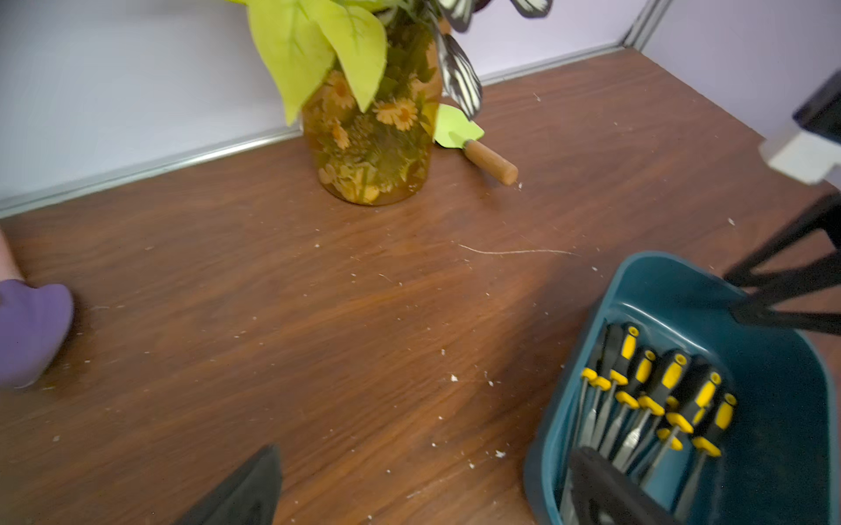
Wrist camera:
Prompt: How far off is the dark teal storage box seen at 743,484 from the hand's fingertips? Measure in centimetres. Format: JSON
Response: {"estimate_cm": 29.6}

